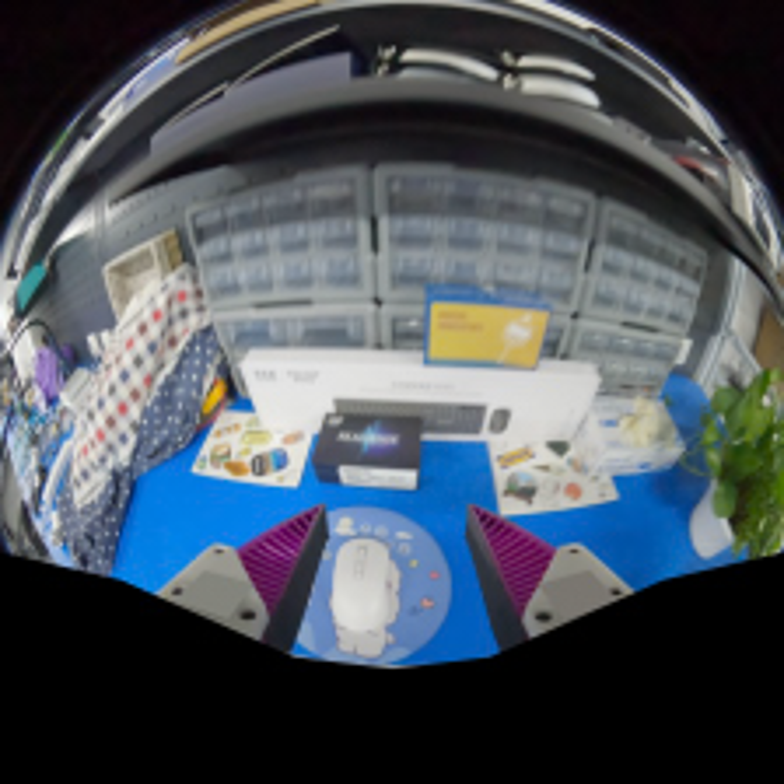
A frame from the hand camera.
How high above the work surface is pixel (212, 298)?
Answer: Approximately 22.1 cm.
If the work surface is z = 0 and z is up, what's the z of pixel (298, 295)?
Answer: Approximately 21.1 cm.
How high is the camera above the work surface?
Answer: Approximately 37.4 cm.
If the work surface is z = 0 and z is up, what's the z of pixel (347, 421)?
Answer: Approximately 5.4 cm.
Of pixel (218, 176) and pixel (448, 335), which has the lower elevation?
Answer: Pixel (448, 335).
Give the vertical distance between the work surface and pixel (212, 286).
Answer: Approximately 24.2 cm.
